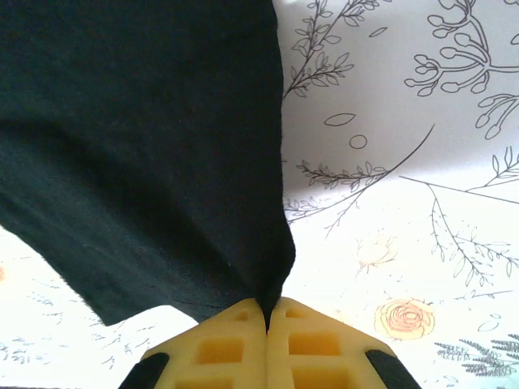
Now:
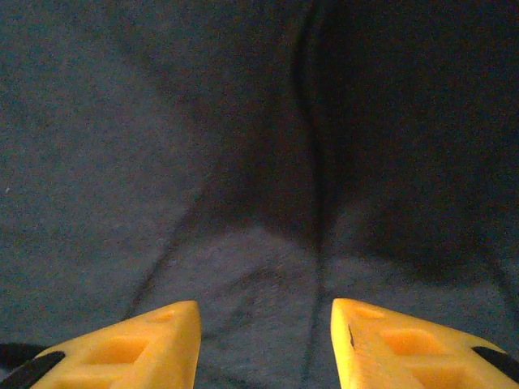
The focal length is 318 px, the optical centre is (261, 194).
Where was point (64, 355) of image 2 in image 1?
on the gripper
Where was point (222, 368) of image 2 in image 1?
out of view
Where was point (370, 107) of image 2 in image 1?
out of view
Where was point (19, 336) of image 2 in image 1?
out of view
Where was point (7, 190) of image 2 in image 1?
out of view
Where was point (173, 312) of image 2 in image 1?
on the gripper
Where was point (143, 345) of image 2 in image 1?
on the gripper
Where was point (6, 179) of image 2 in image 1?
out of view
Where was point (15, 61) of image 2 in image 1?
out of view
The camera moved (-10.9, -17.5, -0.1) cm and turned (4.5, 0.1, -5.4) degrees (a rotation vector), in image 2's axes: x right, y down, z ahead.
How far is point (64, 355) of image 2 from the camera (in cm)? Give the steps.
Same point in image 1: it moves with the camera, so can't triangulate
Estimated depth ≈ 6.2 cm
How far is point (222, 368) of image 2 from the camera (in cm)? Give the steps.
Same point in image 1: out of view, so can't triangulate
Estimated depth ≈ 14.6 cm
